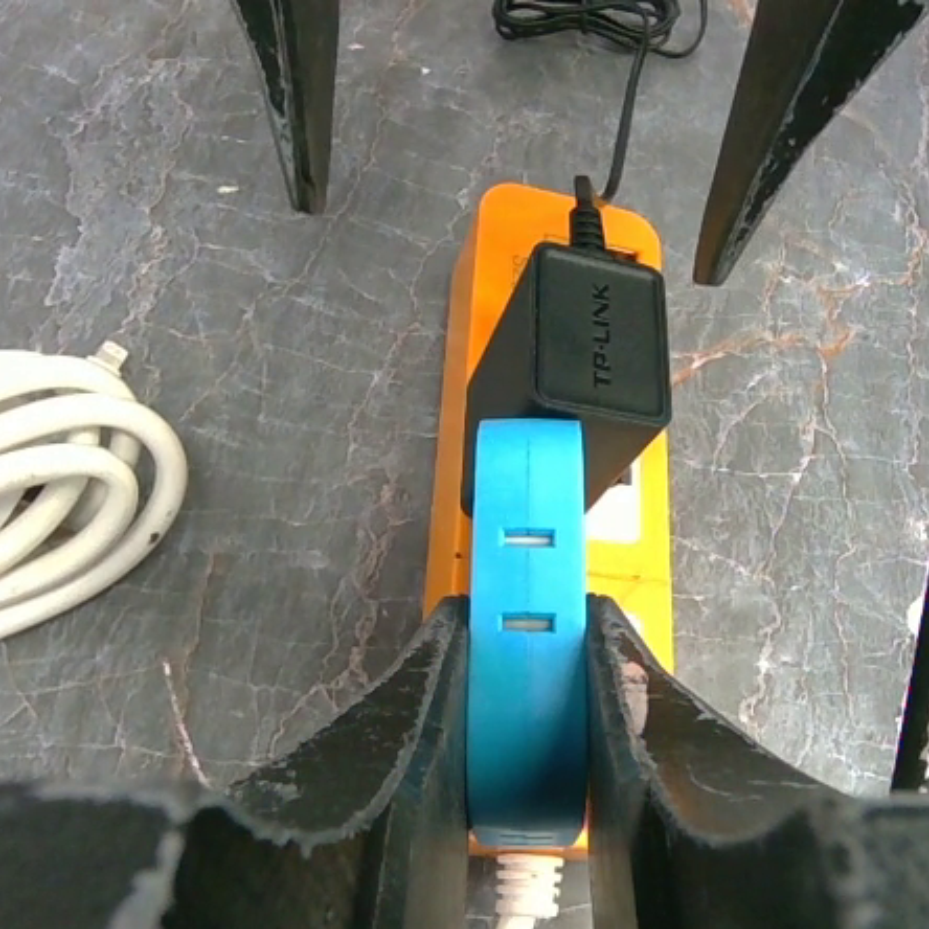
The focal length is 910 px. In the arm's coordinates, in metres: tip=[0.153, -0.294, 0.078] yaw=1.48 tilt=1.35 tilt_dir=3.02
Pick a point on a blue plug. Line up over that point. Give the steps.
Blue plug: pixel (528, 522)
Where the gripper would land: (529, 618)
Error right in the image ~ -0.003 m
Error up in the image ~ 0.008 m
Image right, in the arm's axes = (cos(yaw), sin(yaw)) = (cos(1.48), sin(1.48)) = (0.091, 0.996)
Image up, in the arm's axes = (-sin(yaw), cos(yaw)) = (-0.996, 0.091)
Move = error right * image right + error up * image up = -0.003 * (0.091, 0.996) + 0.008 * (-0.996, 0.091) = (-0.008, -0.002) m
Goal = tip + move = (0.153, -0.294) + (-0.008, -0.002) = (0.145, -0.296) m
Length of the move = sqrt((-0.008)**2 + (-0.002)**2) = 0.008 m
Lined up before the move (within 0.02 m)? 0.008 < 0.02, so yes
